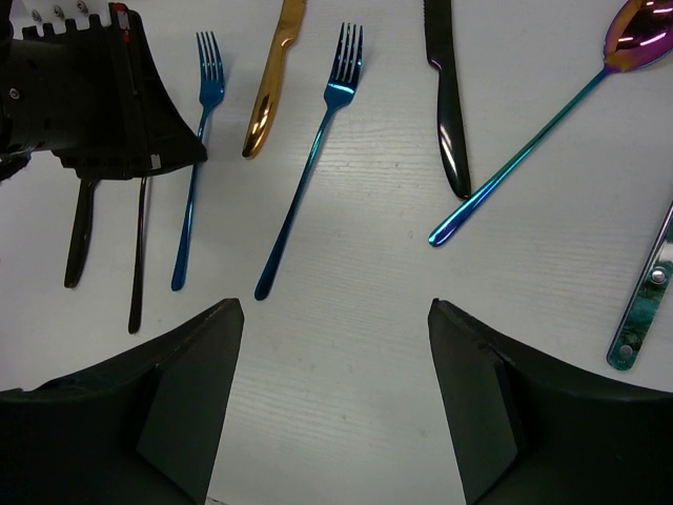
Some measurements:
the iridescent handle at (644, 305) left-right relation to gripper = right
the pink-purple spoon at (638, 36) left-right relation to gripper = right
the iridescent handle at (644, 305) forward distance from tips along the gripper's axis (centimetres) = 4.8
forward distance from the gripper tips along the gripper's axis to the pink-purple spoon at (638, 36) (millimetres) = 168
